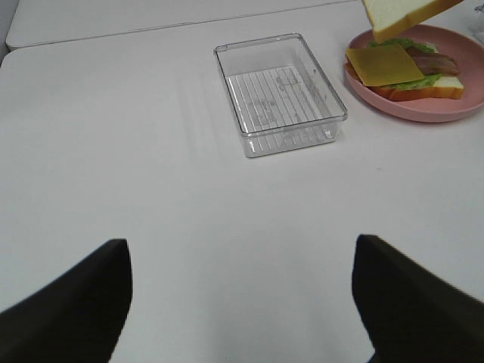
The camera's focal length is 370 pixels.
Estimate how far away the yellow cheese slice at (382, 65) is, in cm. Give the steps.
Real size ≈ 8.6 cm
Edges: (354, 68), (415, 62)
Size in pixels = √((415 - 354)² + (68 - 62)²) = 61 px
Depth = focal length × real size / size in pixels = 370 × 8.6 / 61 = 52.2 cm
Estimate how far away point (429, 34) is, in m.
0.59
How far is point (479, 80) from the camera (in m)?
0.54
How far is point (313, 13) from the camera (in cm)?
69.4
